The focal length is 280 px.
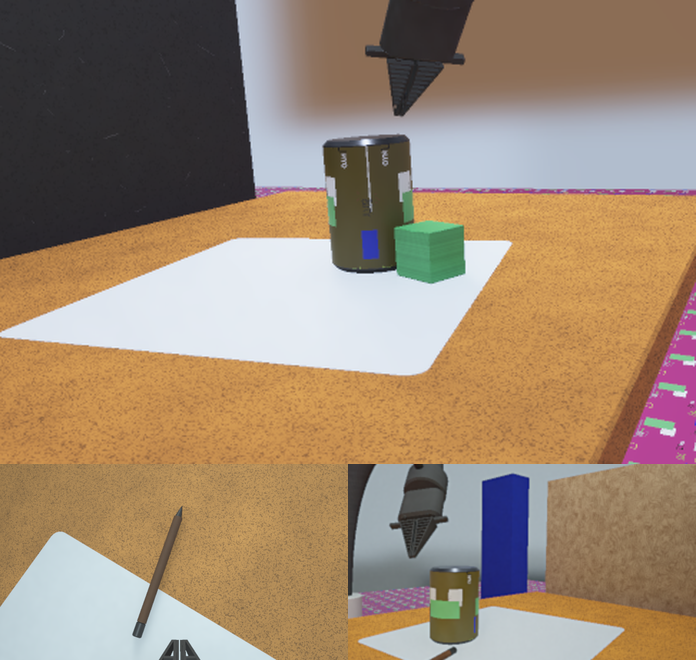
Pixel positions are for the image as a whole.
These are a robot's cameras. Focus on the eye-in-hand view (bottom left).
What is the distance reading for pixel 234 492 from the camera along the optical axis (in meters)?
0.31

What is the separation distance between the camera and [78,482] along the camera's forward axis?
350mm

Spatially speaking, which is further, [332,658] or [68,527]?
[68,527]

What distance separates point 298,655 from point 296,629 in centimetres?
2.3

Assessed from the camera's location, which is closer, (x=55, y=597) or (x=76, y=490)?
(x=55, y=597)

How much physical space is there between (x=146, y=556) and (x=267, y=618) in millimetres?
138

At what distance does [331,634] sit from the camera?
254 millimetres

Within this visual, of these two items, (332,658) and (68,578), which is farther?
(68,578)

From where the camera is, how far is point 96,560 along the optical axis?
1.032 ft

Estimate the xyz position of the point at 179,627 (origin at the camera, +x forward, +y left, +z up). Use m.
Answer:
(0.278, -0.005, -0.065)

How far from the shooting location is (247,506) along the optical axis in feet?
1.00

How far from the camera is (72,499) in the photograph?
34.4 cm

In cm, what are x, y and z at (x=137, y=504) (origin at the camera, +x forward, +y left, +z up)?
(32.7, 4.3, 6.7)

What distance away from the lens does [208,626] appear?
0.898 ft

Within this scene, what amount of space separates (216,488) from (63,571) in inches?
7.68

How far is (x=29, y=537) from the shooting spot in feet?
1.11

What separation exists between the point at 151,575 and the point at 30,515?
0.17 metres
